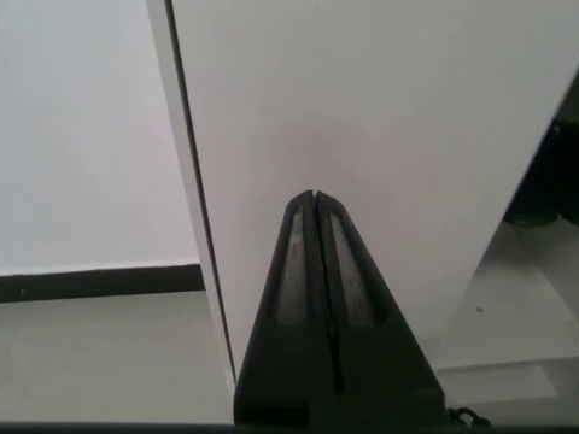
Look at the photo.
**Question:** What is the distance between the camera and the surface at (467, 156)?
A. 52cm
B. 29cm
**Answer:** B

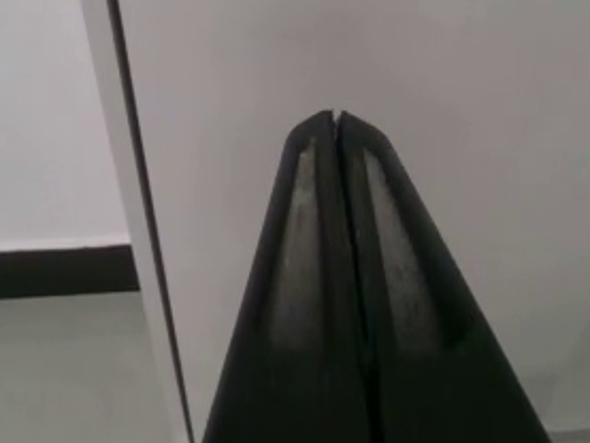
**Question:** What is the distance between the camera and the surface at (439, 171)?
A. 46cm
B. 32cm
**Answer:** B

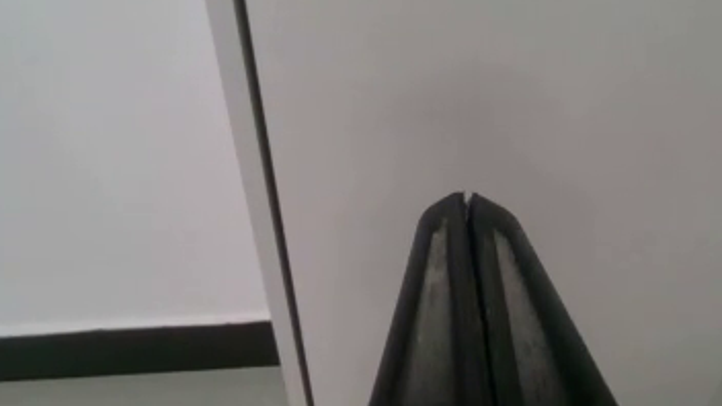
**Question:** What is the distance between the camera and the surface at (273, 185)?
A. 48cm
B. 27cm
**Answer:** B

